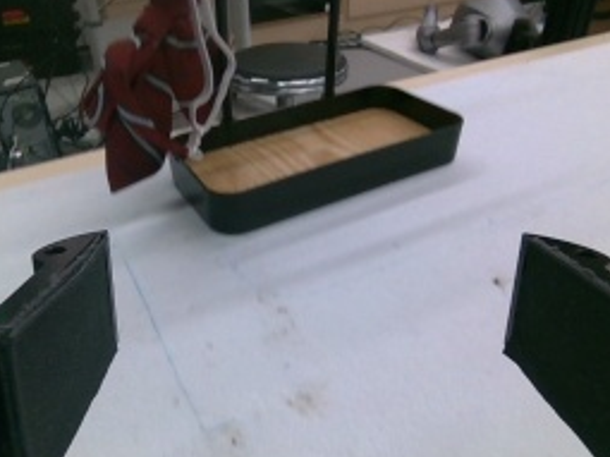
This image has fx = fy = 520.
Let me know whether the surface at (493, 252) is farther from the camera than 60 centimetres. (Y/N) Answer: N
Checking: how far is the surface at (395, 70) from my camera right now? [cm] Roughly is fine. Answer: Estimated at 254 centimetres.
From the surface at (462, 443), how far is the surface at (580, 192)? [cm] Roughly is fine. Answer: It's about 22 centimetres.
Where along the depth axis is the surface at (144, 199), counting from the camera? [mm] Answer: 349 millimetres, roughly.
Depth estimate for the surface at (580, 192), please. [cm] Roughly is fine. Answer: Roughly 36 centimetres.
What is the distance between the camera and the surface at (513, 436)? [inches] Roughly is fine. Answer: It's about 8 inches away.
